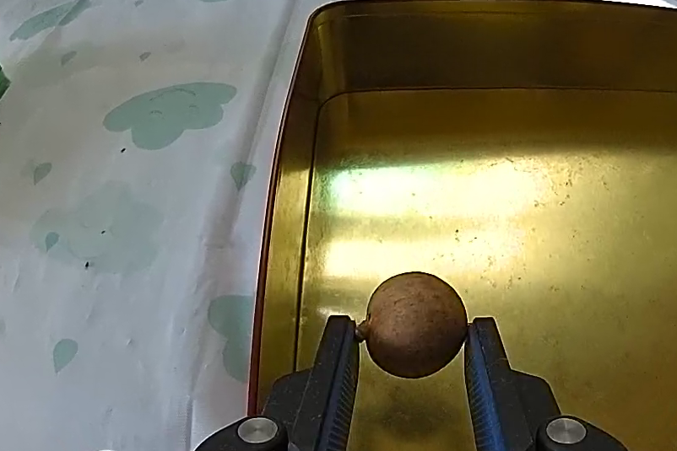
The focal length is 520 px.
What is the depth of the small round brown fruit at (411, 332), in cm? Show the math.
Real size ≈ 2.5 cm
Edge pixels: (394, 375), (434, 276)
Apparent size = √((434 − 394)² + (375 − 276)²) = 107 px
Depth = focal length × real size ÷ apparent size = 520 × 2.5 ÷ 107 = 12.1 cm
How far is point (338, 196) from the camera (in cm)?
19.6
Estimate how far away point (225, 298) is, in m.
0.17
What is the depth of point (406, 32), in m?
0.20
